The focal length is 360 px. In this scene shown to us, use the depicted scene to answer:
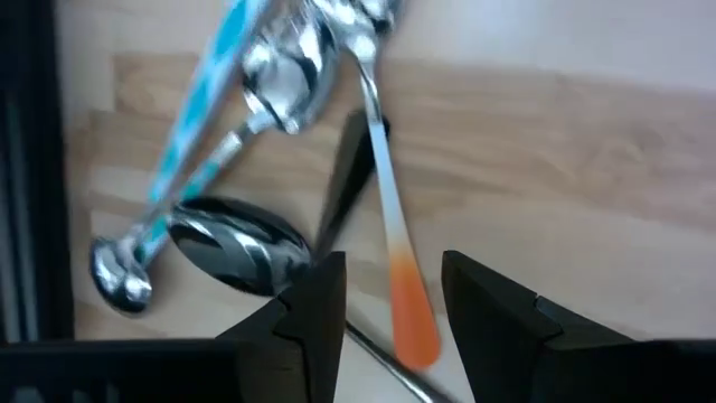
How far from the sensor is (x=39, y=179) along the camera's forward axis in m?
0.185

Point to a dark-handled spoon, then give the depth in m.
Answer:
[241, 245], 0.157 m

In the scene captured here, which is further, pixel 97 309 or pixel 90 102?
pixel 97 309

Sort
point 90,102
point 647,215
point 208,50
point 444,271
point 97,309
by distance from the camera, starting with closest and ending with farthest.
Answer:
point 444,271 → point 647,215 → point 208,50 → point 90,102 → point 97,309

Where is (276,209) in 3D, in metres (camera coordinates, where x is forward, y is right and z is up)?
(0.170, -0.040, -0.002)

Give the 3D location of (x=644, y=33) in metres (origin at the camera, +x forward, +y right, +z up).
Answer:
(0.124, 0.098, 0.060)

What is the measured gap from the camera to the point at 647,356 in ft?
0.128

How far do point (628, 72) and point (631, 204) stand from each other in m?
0.048

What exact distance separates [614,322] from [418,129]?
0.368ft

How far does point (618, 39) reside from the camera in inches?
4.97

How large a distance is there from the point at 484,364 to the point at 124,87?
0.197 metres

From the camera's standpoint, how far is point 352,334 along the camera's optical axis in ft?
0.574

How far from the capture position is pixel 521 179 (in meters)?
0.144

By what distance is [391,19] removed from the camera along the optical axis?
13.9cm

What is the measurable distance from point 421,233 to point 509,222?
3.6 centimetres

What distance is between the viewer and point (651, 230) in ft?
0.447

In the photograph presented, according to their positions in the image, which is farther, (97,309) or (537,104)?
(97,309)

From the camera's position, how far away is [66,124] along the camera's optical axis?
0.190 m
